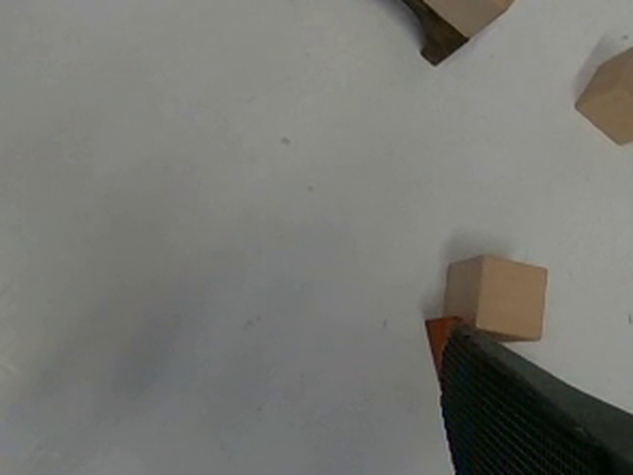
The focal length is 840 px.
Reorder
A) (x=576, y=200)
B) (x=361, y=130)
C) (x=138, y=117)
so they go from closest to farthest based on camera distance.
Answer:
(x=138, y=117) → (x=361, y=130) → (x=576, y=200)

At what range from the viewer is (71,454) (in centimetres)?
30.6

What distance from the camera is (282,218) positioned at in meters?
0.348

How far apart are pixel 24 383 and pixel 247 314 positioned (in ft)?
0.297

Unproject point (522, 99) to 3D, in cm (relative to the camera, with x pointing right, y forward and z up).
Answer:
(9.3, 39.6, 6.3)

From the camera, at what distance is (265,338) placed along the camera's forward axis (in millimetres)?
338

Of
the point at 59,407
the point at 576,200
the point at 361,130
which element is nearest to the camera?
the point at 59,407

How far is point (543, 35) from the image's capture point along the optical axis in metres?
0.406

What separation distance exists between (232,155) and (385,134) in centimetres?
6.9

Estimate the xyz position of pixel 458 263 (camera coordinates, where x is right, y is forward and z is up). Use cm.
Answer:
(5.9, 36.2, -1.1)

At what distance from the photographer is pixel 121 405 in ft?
1.032

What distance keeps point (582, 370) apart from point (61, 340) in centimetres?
22.7

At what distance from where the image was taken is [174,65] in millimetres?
343

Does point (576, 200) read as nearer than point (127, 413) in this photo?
No

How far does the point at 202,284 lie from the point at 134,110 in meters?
0.076

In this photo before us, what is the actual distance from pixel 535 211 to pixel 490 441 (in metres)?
0.279

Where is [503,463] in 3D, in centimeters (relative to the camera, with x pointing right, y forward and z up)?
(2.5, 11.7, -3.1)

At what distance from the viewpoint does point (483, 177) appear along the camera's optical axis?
1.257 ft

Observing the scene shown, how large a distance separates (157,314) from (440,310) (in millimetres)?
121

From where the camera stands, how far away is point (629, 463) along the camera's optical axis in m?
0.088

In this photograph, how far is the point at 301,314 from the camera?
34.5 centimetres

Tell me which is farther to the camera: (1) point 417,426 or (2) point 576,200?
(2) point 576,200

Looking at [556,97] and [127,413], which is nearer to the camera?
[127,413]
